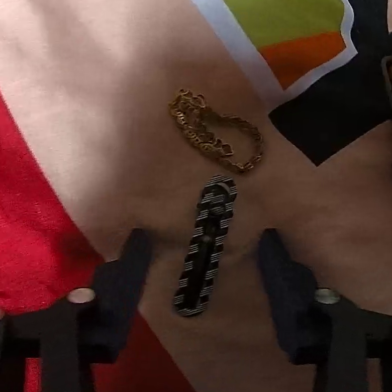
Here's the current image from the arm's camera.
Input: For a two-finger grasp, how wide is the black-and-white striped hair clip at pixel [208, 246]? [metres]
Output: Roughly 0.013 m.
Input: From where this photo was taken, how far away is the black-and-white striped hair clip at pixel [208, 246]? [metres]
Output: Roughly 0.118 m.
